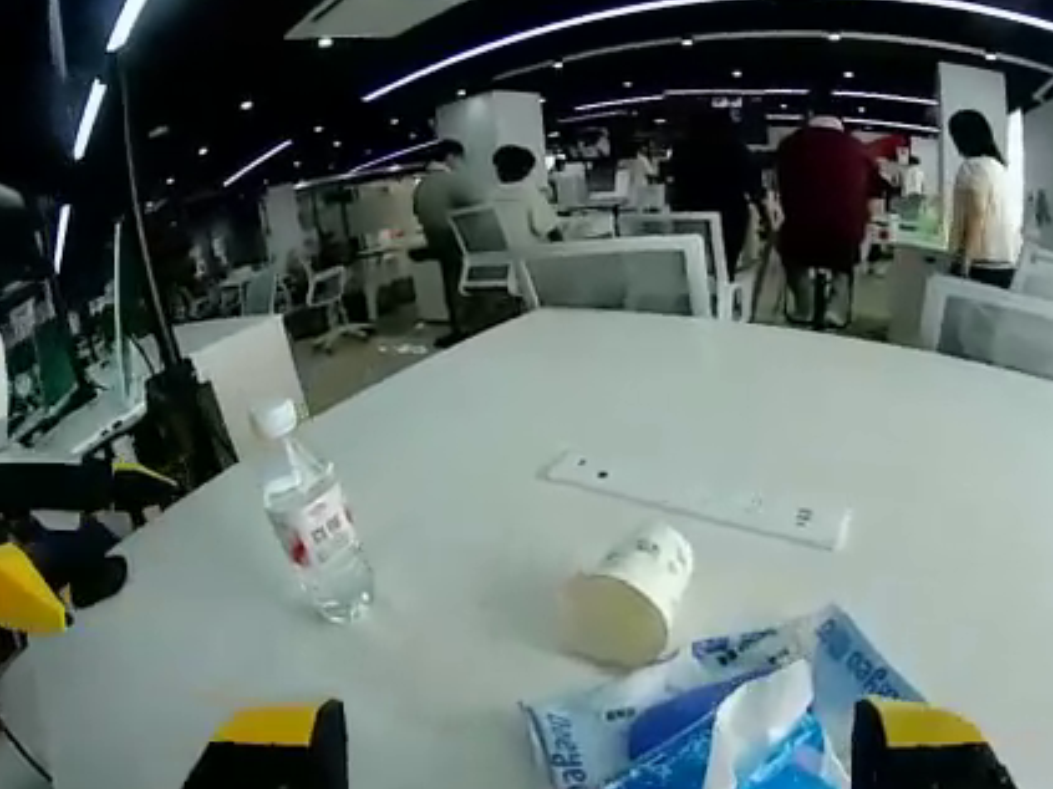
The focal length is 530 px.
**Looking at the paper cup, how wide is it?
A) 6.1cm
B) 12.1cm
C) 47.6cm
D) 24.0cm**
A) 6.1cm

**How long does the paper cup measure from end to end?
A) 17.5cm
B) 9.7cm**
B) 9.7cm

**I'd like the distance from the camera to the paper cup.
A) 30.7cm
B) 62.5cm**
A) 30.7cm

